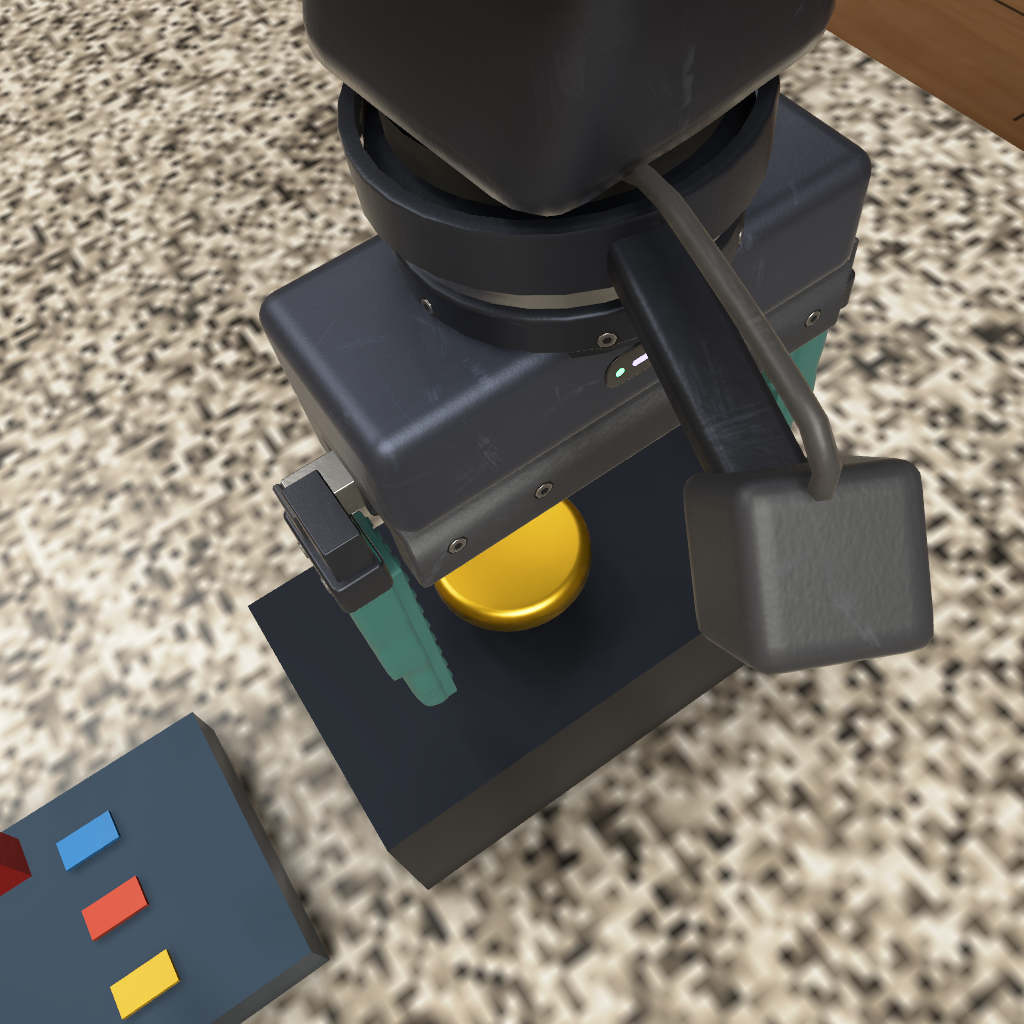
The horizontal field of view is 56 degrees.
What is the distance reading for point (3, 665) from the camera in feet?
1.333

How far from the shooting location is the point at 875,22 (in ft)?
6.574

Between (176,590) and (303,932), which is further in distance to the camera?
(176,590)

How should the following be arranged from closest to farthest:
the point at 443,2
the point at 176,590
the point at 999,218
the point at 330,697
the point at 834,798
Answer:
the point at 443,2
the point at 330,697
the point at 834,798
the point at 176,590
the point at 999,218

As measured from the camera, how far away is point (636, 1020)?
0.312m

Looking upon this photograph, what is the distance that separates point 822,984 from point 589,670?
0.417 ft

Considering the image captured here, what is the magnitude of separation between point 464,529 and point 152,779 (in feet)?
0.735

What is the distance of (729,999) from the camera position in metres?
0.312

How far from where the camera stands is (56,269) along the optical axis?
1.745 feet

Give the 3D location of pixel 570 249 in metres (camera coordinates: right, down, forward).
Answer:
(0.008, -0.037, 0.136)

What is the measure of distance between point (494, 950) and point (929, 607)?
259 millimetres

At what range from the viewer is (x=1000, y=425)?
41.1 centimetres

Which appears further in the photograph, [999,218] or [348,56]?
[999,218]

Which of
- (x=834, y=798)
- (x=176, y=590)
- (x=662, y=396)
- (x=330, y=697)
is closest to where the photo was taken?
(x=662, y=396)

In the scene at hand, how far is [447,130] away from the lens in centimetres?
13.0

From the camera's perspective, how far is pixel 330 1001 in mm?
325

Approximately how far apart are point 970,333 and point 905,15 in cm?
193.3

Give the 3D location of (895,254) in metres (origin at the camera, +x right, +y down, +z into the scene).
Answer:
(0.187, -0.125, 0.468)

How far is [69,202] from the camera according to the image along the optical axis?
1.839 ft

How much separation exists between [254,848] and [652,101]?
29.1 cm

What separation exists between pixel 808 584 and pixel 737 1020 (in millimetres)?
252

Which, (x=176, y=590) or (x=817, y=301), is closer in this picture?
(x=817, y=301)

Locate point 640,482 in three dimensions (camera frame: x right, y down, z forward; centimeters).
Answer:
(4.6, -1.0, 34.2)
